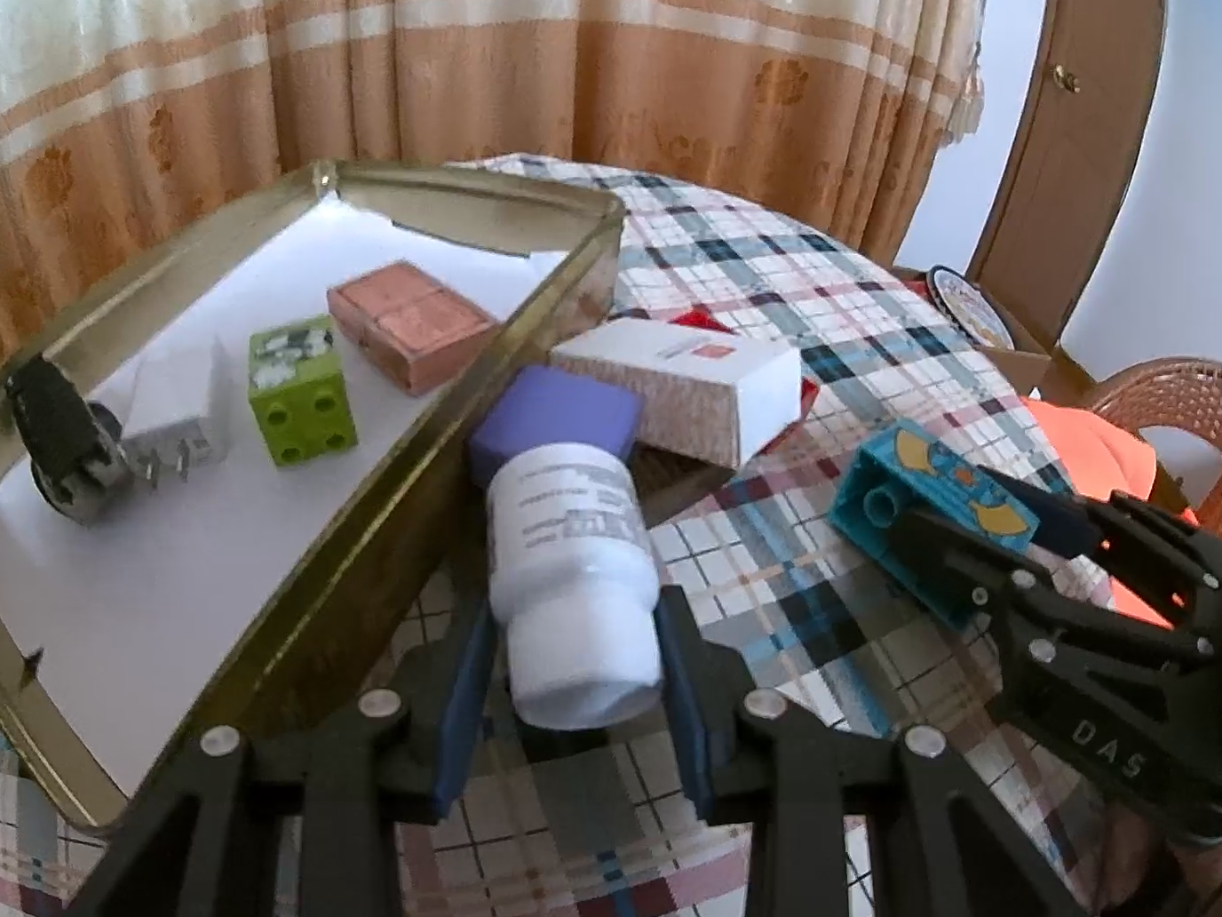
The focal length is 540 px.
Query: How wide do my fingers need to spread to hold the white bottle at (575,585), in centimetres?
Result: About 3.3 cm, judging by the image.
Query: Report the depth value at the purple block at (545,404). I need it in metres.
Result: 0.152 m from the camera.
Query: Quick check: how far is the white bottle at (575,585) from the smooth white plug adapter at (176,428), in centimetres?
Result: Roughly 14.6 cm in a straight line.
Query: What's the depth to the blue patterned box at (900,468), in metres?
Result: I'd estimate 0.143 m.
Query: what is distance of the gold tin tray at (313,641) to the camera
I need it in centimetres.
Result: Looks like 10.1 cm.
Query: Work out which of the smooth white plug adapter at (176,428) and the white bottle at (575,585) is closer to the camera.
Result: The white bottle is the nearer one.
